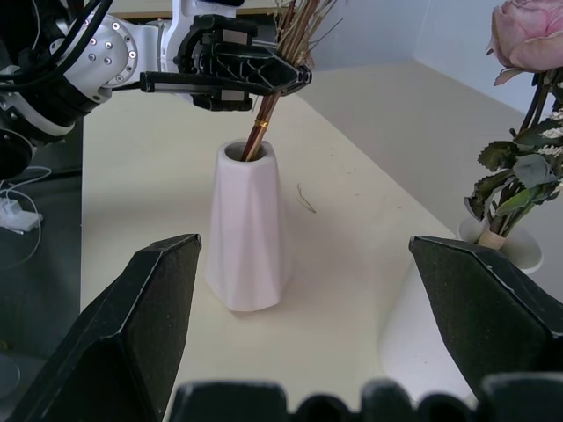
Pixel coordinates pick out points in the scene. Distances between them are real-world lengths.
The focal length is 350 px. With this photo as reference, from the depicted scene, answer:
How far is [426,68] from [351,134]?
1.568 ft

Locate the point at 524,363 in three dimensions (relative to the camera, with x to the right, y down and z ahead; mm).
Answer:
(45, 28, 62)

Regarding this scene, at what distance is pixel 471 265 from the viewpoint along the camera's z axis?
7.6cm

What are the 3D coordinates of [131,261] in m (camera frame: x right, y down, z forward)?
(-0.032, 0.011, 0.075)

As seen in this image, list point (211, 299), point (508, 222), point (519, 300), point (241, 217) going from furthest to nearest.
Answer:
1. point (211, 299)
2. point (241, 217)
3. point (508, 222)
4. point (519, 300)

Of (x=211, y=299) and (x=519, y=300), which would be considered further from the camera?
(x=211, y=299)

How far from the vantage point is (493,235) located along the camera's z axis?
0.203 m

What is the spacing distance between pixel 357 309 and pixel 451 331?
25.4cm

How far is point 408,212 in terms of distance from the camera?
1.477 ft

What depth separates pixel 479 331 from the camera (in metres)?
0.072

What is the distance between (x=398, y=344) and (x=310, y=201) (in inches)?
9.23

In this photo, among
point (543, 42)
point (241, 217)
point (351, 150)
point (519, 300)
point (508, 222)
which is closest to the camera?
point (519, 300)

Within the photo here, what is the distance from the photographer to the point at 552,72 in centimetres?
15.8

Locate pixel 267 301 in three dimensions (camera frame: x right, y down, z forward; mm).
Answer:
(-8, 81, 307)

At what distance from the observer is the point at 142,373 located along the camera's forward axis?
0.062 metres

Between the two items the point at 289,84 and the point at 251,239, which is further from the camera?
the point at 251,239

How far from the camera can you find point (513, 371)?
0.064m

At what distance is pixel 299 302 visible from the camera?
0.328 metres

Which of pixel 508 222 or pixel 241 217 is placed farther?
pixel 241 217

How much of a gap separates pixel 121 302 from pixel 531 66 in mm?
195

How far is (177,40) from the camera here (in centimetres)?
25.4

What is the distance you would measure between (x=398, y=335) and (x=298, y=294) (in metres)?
0.109
